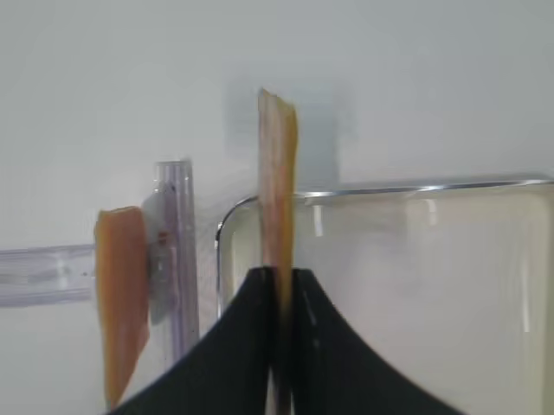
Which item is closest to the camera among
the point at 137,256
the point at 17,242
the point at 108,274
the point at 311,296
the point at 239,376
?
the point at 239,376

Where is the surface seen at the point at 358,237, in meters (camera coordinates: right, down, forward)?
(0.055, 0.033, 0.289)

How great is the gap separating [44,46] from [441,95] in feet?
0.820

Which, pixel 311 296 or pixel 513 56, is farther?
pixel 513 56

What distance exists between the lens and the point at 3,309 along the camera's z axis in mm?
263

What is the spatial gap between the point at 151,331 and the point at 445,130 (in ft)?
0.768

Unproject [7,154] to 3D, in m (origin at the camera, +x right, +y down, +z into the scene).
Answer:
(-0.163, -0.021, 0.258)

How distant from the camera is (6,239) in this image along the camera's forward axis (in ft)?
0.856

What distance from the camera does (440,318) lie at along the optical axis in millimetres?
299

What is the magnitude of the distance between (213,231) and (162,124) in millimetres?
75

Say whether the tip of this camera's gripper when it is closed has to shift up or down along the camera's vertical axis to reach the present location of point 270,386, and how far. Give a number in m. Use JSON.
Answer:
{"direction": "down", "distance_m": 0.020}

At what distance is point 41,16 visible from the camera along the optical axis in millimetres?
255

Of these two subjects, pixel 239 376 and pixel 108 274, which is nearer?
pixel 239 376

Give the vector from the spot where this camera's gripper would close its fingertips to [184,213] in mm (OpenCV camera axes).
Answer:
(-61, -12, 150)

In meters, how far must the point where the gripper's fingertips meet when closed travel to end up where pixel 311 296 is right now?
0.024

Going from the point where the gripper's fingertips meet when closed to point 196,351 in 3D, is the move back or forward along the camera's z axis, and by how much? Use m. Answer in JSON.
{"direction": "back", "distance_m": 0.044}

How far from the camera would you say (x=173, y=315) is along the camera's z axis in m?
0.275

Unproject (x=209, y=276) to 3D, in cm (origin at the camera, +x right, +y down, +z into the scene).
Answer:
(-4.5, 5.7, 27.5)

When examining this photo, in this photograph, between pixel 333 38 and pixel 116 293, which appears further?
pixel 333 38

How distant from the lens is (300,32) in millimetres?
270

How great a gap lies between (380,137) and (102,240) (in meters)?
0.184

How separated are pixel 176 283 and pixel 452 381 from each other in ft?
0.677

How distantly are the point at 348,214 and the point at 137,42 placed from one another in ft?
0.569

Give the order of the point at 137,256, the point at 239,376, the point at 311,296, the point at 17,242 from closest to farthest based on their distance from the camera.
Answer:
the point at 239,376
the point at 311,296
the point at 137,256
the point at 17,242

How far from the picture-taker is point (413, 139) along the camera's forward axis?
28.3 cm

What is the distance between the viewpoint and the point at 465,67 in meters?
0.282

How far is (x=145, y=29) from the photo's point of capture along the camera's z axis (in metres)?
0.261
